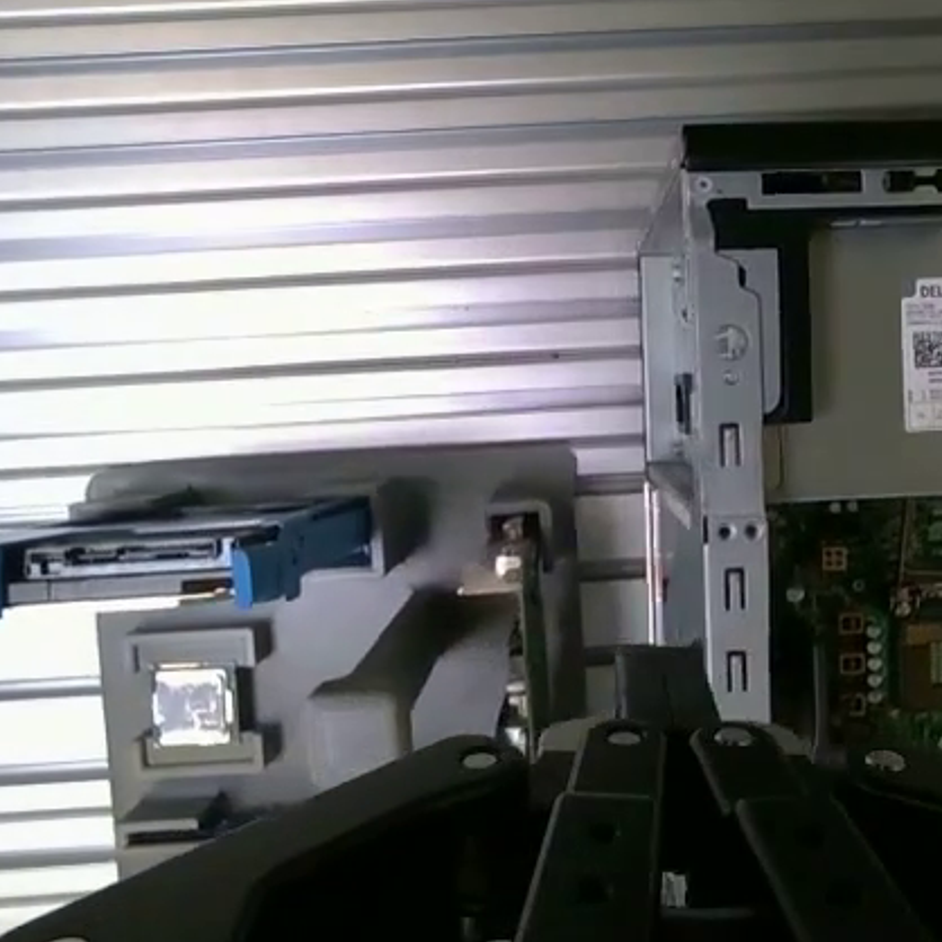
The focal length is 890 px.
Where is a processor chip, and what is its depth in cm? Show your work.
Position in the image: (197, 715)
Edges: (152, 709), (235, 703)
Apparent size = √((235 − 152)² + (709 − 703)²) = 83 px
Physical size ≈ 3.6 cm
Depth = focal length × physical size ÷ apparent size = 890 × 3.6 ÷ 83 = 38.6 cm
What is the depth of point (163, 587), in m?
0.249
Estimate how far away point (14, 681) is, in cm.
40.3
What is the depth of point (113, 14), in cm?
38.9
